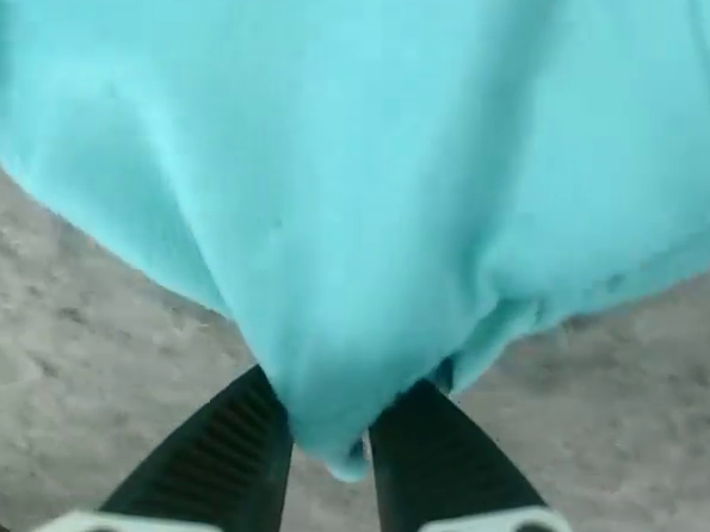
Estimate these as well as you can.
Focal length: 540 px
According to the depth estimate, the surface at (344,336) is 0.112 metres from the camera.
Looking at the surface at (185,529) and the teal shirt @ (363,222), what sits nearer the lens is the surface at (185,529).
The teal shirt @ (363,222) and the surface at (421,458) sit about 0.045 metres from each other.
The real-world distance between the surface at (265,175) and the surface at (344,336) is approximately 0.036 metres.
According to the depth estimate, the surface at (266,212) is 0.106 metres from the camera.
